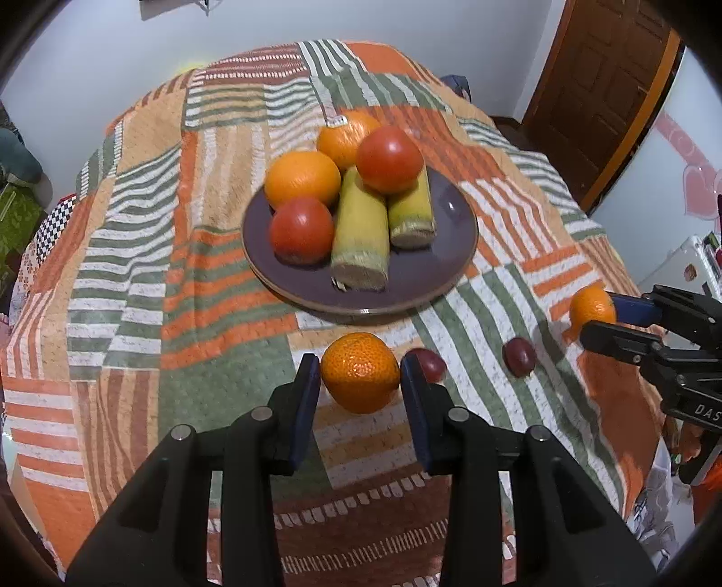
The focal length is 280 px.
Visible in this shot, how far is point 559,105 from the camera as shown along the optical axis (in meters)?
1.21

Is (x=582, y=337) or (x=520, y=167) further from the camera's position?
(x=520, y=167)

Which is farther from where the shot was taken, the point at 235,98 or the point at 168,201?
the point at 235,98

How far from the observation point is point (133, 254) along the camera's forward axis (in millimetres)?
209

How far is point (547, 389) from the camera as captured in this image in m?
0.16

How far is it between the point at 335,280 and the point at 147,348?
15.5cm

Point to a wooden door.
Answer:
(600, 90)

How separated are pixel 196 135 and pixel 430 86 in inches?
16.26

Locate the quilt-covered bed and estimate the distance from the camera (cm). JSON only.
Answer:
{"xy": [135, 271], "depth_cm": 18.9}

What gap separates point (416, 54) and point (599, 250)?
1395 mm

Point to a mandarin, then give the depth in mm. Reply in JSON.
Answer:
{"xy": [359, 372], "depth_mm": 108}

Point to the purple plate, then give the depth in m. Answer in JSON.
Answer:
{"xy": [451, 235], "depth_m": 0.213}

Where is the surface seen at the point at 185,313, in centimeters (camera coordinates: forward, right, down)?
(17.5, -13.1, 1.6)

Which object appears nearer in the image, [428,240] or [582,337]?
[582,337]

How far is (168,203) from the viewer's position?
241 millimetres

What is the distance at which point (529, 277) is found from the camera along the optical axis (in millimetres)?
209

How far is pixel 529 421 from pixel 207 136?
1.447ft

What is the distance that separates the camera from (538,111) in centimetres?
139.1

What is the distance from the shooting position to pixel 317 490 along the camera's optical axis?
0.405 ft

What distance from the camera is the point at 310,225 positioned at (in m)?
0.17

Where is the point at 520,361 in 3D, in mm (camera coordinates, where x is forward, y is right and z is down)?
(156, 103, 46)
